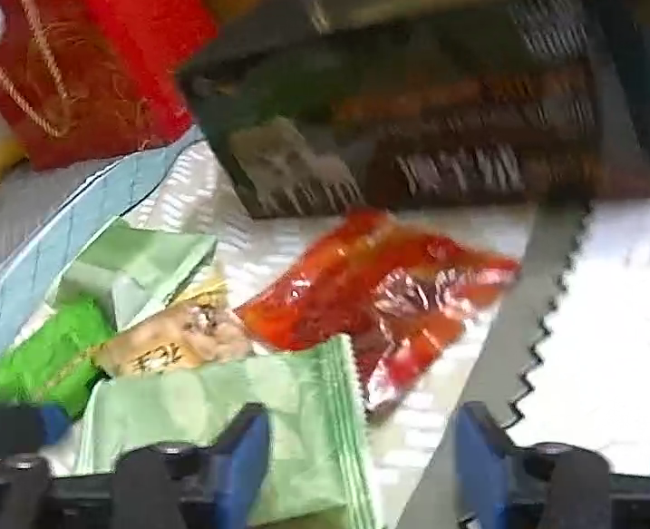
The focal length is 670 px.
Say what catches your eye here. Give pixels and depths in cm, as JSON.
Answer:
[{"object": "bed", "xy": [615, 311], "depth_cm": 18.7}, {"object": "open box", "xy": [467, 102], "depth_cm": 22.7}, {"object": "snack packets", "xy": [233, 329], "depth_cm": 25.6}, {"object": "gift bag", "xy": [89, 38], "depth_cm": 45.1}]

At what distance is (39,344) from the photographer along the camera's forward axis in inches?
11.49

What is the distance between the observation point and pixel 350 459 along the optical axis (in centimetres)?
17.6

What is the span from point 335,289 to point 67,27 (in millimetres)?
339

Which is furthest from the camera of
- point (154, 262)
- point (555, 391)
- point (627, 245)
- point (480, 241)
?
point (154, 262)

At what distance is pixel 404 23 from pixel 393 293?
0.092 meters

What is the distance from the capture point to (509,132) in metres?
0.226

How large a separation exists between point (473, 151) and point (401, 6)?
5.9 cm

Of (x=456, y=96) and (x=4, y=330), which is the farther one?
(x=4, y=330)

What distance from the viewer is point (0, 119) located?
1.976 ft

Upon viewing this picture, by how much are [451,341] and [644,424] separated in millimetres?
71

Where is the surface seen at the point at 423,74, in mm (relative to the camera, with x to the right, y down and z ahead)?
(34, -66, 228)

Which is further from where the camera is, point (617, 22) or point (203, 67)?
point (203, 67)

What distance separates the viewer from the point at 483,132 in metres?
0.231

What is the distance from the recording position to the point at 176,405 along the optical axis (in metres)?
0.191

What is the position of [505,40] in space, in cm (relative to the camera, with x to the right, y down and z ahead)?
(5.7, -7.2, 20.2)

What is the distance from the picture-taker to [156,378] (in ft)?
0.658

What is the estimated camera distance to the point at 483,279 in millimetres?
223
